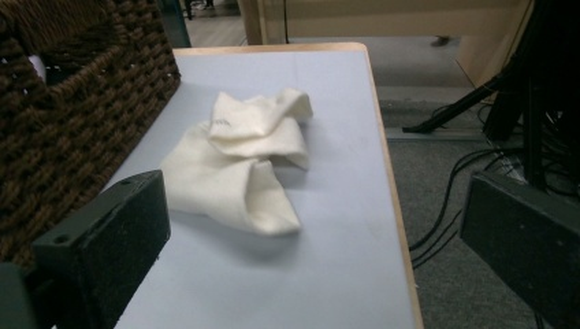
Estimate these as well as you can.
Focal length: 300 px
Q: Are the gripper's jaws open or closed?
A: Open
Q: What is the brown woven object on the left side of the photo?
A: It is a wicker-style basket.
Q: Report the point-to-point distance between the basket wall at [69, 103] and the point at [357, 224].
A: In the real scene, the basket wall at [69, 103] and the point at [357, 224] are separated by 0.198 m, point to point.
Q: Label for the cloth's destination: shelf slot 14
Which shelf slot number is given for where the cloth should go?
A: Slot 14
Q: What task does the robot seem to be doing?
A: Picking up or handling a cloth
